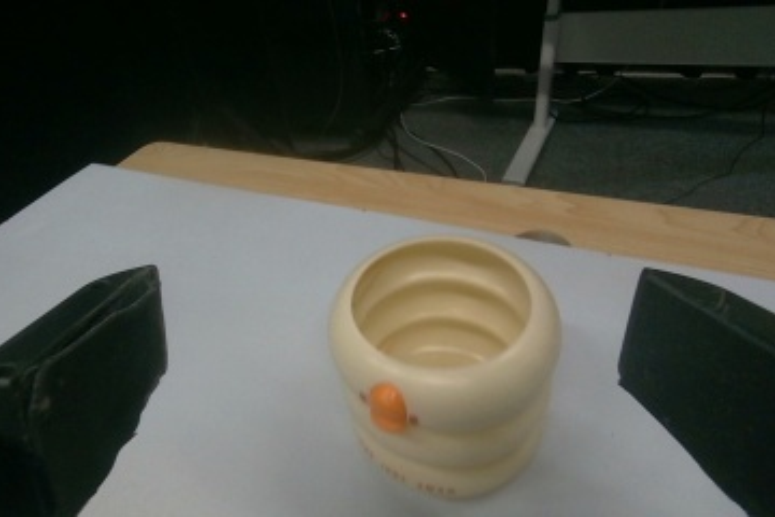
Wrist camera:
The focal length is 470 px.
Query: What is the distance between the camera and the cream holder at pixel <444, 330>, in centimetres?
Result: It's roughly 25.9 cm from the lens.
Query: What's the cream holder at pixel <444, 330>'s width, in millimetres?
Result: Just about 94 mm.
